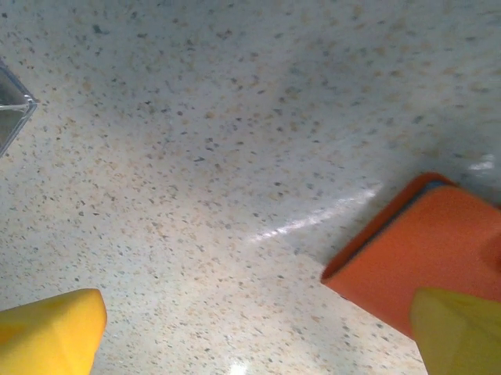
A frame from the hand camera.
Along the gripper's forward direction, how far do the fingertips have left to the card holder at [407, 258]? 0.028 meters.
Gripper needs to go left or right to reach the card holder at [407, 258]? Right.
